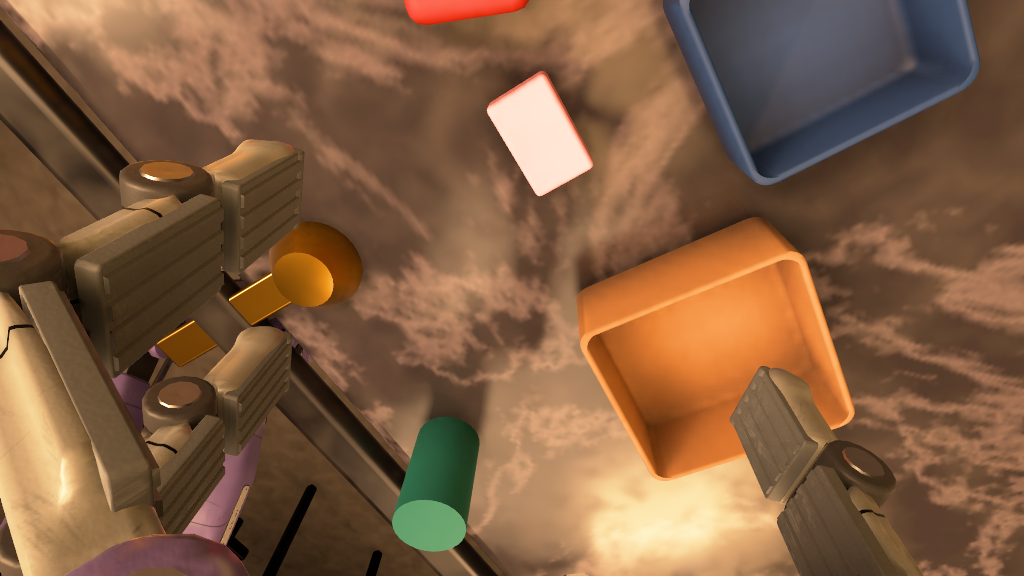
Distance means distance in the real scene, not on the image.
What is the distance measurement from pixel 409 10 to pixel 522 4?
0.161 feet

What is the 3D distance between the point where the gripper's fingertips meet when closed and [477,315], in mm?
206

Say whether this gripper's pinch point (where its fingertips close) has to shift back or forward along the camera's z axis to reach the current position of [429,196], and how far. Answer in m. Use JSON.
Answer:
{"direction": "forward", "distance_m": 0.170}

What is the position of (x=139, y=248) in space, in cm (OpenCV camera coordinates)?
(-5.5, -0.6, 8.2)

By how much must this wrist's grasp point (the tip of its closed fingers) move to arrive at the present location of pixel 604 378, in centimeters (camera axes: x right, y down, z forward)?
(4.8, 3.7, 15.5)

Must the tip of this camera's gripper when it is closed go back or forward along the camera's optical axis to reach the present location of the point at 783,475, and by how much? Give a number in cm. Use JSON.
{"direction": "back", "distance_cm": 2.2}

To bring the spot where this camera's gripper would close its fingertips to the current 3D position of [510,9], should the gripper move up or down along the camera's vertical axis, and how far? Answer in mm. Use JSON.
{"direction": "up", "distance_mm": 134}

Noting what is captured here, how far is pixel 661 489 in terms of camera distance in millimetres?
418

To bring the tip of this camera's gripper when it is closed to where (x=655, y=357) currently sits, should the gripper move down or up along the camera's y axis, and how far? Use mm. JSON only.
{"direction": "down", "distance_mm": 31}

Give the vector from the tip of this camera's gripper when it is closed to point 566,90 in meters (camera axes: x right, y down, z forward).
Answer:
(0.025, -0.118, 0.138)

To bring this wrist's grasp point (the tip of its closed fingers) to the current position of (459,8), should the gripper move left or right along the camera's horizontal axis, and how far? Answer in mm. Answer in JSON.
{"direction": "left", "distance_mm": 26}

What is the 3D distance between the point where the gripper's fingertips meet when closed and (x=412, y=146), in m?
0.192

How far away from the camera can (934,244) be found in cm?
31.8

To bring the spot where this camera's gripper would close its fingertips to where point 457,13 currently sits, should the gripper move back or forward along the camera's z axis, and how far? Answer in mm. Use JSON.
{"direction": "forward", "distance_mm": 86}

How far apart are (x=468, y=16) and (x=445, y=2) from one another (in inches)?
0.45

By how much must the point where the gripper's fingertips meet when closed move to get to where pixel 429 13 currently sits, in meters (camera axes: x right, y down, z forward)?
(-0.039, -0.132, 0.086)

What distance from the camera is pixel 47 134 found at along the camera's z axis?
30.9cm

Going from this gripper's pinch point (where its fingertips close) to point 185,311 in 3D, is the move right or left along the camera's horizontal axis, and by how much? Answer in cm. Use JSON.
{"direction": "left", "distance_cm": 6.1}

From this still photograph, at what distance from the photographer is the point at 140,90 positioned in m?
0.305
